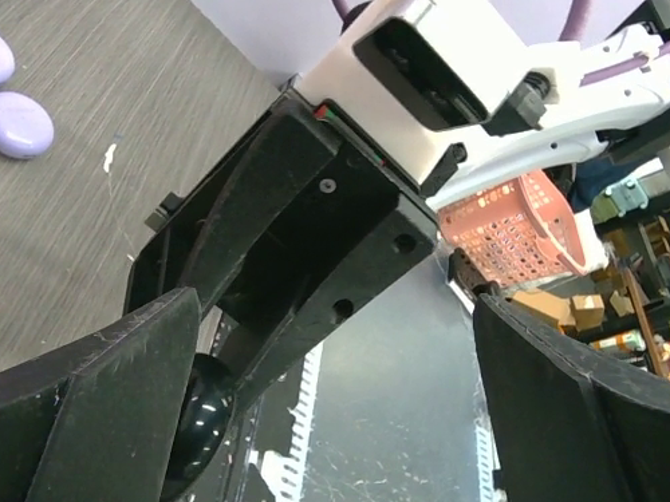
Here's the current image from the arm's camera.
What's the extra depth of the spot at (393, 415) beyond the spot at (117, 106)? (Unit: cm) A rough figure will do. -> 15 centimetres
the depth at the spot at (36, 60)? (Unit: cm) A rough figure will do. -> 42 centimetres
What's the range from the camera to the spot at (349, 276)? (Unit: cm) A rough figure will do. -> 18 centimetres
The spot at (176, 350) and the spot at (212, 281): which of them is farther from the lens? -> the spot at (212, 281)
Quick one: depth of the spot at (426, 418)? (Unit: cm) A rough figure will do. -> 67 centimetres
